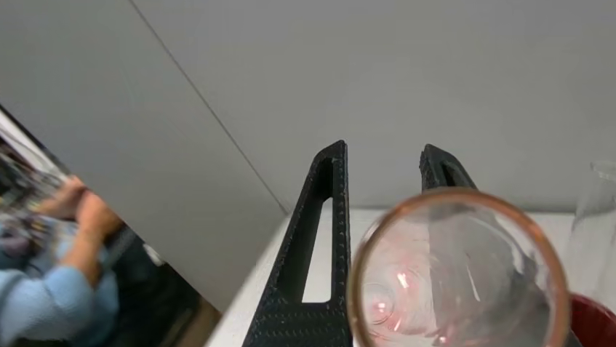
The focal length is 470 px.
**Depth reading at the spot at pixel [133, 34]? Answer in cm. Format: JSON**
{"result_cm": 47.8}

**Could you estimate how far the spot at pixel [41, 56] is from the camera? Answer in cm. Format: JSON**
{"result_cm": 58.6}

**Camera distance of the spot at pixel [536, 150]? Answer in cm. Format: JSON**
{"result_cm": 35.1}

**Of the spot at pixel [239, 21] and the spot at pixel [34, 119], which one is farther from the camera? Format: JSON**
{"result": "spot at pixel [34, 119]"}

